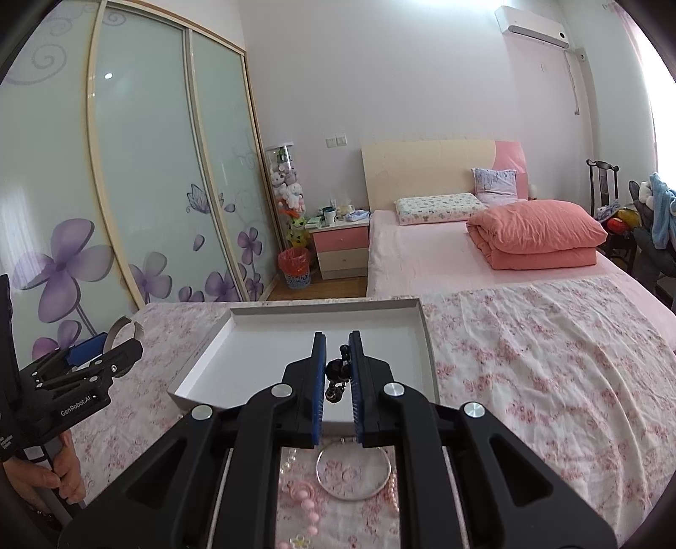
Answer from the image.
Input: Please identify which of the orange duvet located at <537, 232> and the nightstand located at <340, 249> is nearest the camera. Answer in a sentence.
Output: It's the orange duvet.
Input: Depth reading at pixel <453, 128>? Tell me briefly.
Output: Looks like 180 cm.
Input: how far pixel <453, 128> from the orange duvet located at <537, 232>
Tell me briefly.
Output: 140 cm or so.
